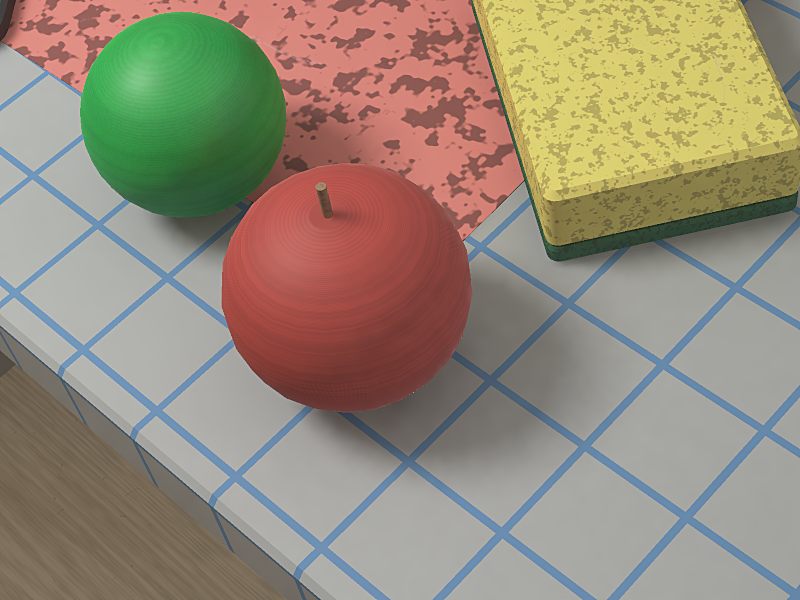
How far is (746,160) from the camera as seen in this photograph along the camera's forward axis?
0.392 m

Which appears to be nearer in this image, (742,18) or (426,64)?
(742,18)

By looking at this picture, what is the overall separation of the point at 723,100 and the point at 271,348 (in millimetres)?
139

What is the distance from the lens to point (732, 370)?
38.7 centimetres

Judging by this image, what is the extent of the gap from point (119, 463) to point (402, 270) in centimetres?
116.7

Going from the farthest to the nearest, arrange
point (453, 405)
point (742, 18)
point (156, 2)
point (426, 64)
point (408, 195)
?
1. point (156, 2)
2. point (426, 64)
3. point (742, 18)
4. point (453, 405)
5. point (408, 195)

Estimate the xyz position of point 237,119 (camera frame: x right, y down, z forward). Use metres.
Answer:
(-0.043, -0.048, 0.402)

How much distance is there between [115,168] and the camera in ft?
1.337

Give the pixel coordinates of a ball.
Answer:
(183, 114)

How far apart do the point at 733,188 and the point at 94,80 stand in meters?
0.172

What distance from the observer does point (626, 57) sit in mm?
416

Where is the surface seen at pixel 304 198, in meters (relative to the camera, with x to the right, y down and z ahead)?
(-0.023, -0.024, 0.363)

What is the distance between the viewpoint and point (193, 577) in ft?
4.569

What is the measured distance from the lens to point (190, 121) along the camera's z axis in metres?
0.397

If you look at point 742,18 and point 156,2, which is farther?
point 156,2

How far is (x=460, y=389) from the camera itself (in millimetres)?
394

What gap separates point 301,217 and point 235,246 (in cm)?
2.0

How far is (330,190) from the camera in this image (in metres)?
0.363
